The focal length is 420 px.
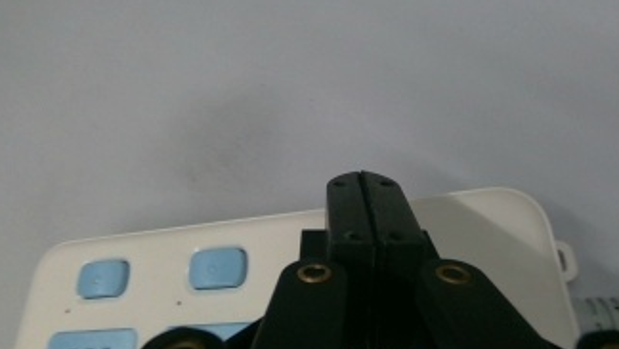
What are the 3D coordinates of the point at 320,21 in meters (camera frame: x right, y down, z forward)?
(0.005, -0.070, 0.189)

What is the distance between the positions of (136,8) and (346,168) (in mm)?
168

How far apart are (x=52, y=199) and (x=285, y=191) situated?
0.121 meters

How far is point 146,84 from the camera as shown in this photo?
0.210 meters

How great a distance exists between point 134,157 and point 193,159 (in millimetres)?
33

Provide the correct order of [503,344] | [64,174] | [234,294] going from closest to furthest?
[503,344] → [234,294] → [64,174]

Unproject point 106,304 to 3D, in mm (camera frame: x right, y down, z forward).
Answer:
(-64, 41, 131)

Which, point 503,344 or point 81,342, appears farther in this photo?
point 81,342

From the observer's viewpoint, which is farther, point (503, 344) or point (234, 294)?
point (234, 294)

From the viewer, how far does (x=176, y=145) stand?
0.188m

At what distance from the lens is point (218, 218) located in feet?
0.543

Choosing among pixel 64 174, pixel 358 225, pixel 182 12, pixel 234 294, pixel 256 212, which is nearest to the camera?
pixel 358 225

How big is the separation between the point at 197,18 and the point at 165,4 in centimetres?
2.8

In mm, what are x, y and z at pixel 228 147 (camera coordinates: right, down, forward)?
(-35, -11, 178)

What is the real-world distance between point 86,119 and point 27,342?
117 mm

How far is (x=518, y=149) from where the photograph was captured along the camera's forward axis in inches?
5.45

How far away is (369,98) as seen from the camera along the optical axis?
165 millimetres

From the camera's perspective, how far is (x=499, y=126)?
5.66 inches

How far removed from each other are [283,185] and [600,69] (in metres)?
0.119

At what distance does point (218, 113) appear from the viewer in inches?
7.37

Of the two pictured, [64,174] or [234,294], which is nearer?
[234,294]

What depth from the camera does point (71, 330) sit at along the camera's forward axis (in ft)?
0.431

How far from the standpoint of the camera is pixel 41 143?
8.58 inches
